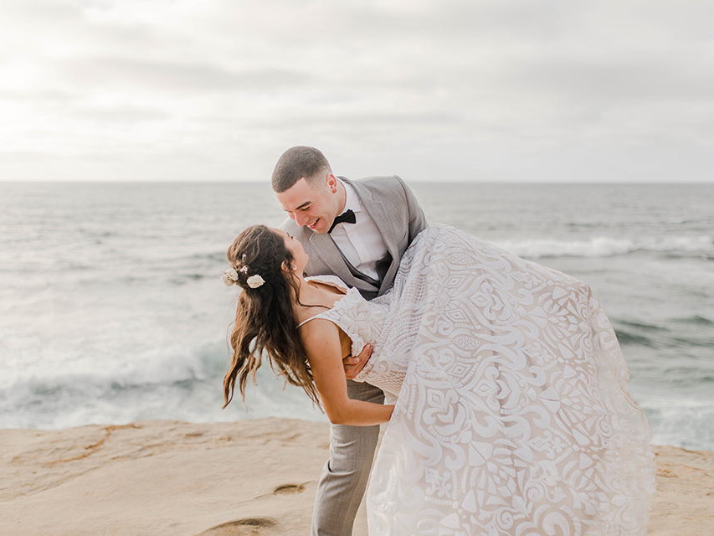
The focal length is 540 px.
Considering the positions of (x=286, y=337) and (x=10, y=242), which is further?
(x=10, y=242)

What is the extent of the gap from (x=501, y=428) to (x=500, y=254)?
938 mm

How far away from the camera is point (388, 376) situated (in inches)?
100

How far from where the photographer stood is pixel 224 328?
1013 centimetres

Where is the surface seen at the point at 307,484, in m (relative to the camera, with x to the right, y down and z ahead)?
(-0.38, 1.67, 4.11)

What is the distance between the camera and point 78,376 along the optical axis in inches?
299

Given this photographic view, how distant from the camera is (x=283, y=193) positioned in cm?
275

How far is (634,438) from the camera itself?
8.10 feet

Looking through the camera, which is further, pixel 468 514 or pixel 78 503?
pixel 78 503

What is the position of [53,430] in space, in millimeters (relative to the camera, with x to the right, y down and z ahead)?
(-3040, 1634, 5341)

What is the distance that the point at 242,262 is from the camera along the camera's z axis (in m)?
2.50

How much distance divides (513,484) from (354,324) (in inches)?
37.3

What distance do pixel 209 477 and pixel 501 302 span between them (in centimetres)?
295

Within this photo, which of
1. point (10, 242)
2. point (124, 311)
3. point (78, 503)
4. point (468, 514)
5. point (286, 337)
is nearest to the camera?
point (468, 514)

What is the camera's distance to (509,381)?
7.64 feet

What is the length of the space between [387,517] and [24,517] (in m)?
2.79

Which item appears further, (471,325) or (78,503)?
(78,503)

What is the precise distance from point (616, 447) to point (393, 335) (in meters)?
1.10

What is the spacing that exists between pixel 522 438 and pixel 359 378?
792 mm

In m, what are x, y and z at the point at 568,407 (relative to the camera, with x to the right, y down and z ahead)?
(0.91, 0.60, 2.31)

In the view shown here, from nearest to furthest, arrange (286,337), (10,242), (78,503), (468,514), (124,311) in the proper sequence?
(468,514), (286,337), (78,503), (124,311), (10,242)

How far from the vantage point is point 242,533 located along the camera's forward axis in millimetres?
3257

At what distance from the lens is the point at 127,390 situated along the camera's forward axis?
24.5ft
